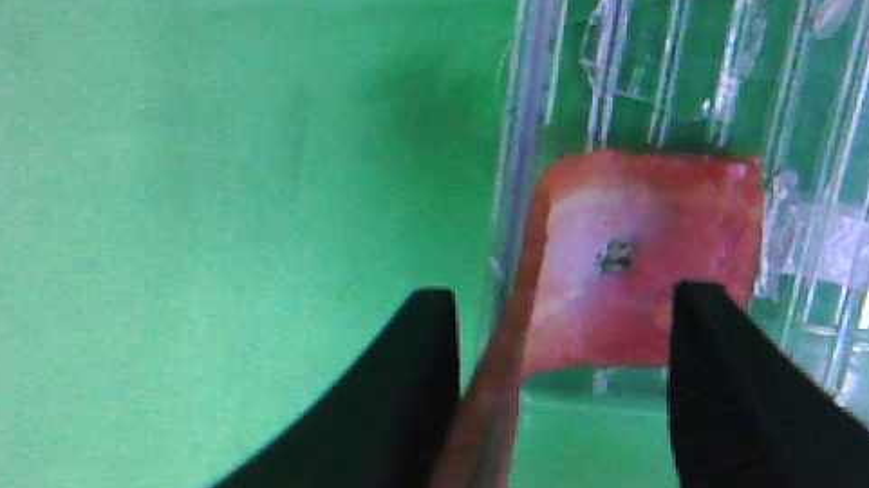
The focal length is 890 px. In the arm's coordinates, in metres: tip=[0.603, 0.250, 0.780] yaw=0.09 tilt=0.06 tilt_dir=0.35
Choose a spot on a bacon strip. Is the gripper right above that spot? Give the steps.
Bacon strip: pixel (645, 266)
Where the gripper would land: (544, 215)
Gap right in the picture ≈ 0.019 m
Gap up in the picture ≈ -0.011 m
Picture right, in the arm's axes = (cos(yaw), sin(yaw)) = (cos(0.09), sin(0.09)) = (0.996, 0.090)
Picture up, in the arm's axes = (-sin(yaw), cos(yaw)) = (-0.090, 0.996)
Move = gap right × picture right + gap up × picture up = 0.019 × (0.996, 0.090) + (-0.011) × (-0.090, 0.996) = (0.020, -0.009) m
Goal = tip + move = (0.603, 0.250) + (0.020, -0.009) = (0.623, 0.241) m
Length of the move = √(0.020² + (-0.009)²) = 0.022 m
Lined up (within 0.02 m)? 0.022 ≥ 0.02, so no
